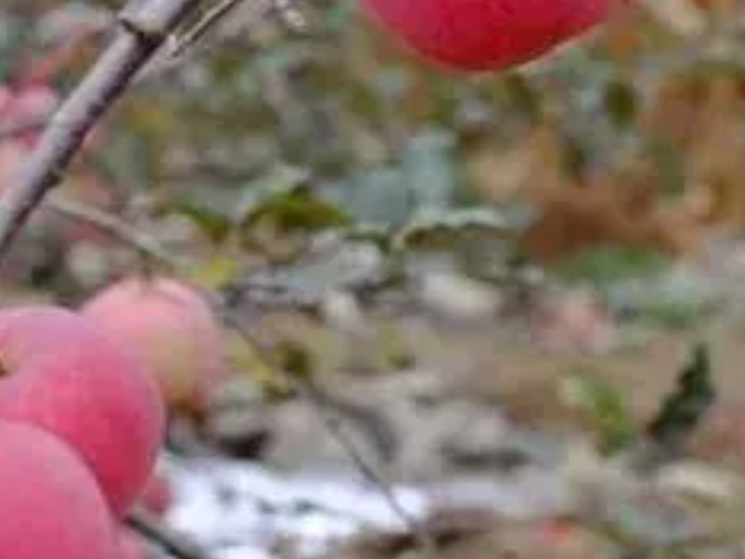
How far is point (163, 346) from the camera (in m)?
0.978
